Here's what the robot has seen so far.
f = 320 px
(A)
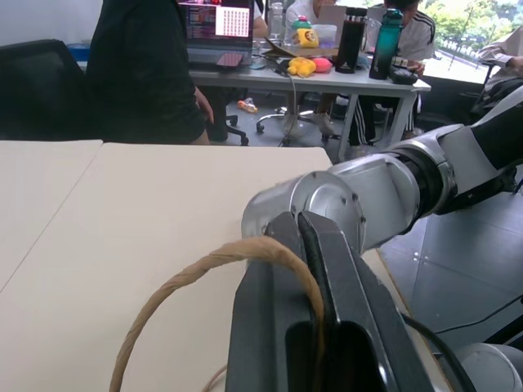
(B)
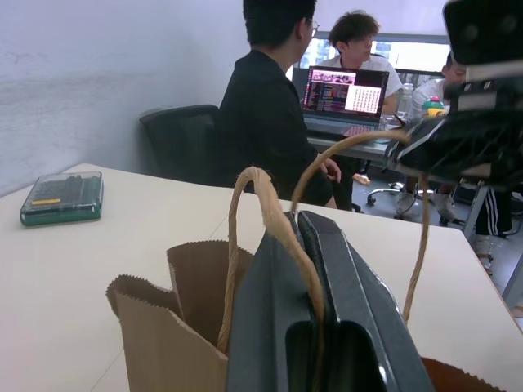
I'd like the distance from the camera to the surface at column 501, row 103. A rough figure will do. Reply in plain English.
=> Estimated at 174 millimeters.
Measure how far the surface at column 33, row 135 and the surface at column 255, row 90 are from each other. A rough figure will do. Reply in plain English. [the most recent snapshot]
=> They're about 570 millimeters apart.
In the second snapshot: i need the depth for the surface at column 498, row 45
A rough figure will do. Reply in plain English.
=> I'd estimate 176 millimeters.
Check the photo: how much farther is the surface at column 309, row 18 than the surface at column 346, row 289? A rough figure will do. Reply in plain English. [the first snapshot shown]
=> That's about 1349 millimeters.
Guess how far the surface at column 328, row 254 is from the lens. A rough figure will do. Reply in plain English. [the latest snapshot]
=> The surface at column 328, row 254 sits about 70 millimeters away.
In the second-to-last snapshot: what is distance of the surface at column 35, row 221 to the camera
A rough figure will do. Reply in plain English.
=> I'd estimate 439 millimeters.
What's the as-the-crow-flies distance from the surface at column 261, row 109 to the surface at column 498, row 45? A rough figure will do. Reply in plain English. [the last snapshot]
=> The distance is about 732 millimeters.
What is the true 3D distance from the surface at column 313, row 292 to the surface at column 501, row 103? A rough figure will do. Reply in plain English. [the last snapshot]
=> Close to 180 millimeters.
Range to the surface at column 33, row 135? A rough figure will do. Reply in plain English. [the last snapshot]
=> About 782 millimeters from the camera.
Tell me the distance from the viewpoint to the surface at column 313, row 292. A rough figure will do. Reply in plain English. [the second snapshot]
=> It's 61 millimeters away.
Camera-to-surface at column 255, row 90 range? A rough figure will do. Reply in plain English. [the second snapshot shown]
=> 878 millimeters, roughly.
